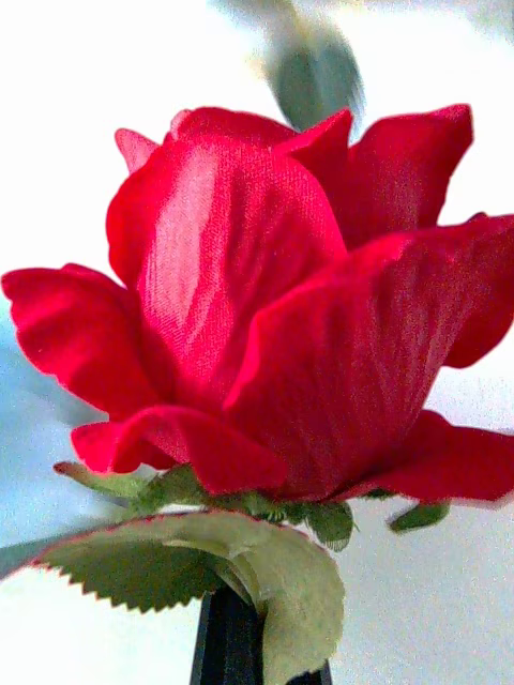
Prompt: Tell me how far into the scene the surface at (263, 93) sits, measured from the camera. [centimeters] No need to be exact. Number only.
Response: 15

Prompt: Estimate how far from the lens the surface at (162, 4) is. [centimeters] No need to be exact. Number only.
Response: 17

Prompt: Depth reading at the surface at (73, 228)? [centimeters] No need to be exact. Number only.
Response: 16

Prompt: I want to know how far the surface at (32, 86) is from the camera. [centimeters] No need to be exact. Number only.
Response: 17

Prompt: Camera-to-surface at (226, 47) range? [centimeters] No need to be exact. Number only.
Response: 16

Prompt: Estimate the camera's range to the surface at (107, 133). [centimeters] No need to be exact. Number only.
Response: 16

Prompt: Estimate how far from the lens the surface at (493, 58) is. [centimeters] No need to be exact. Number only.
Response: 14

